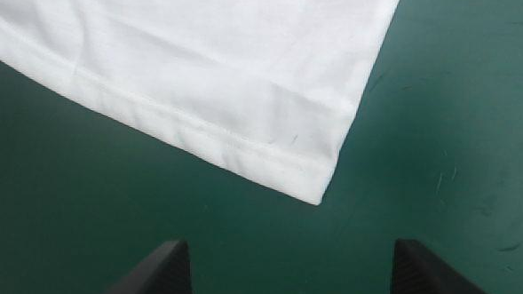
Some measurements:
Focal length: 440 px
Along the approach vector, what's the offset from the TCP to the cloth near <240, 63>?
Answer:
For the fingertips to be even with the cloth near <240, 63>, the arm must advance 133 millimetres.
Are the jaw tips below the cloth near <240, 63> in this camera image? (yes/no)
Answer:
Yes.
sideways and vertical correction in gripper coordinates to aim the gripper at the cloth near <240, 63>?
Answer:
To center the cloth near <240, 63> on the tool axis, the gripper moves 25 millimetres to the left and 37 millimetres up.
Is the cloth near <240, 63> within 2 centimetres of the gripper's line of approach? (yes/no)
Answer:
No.
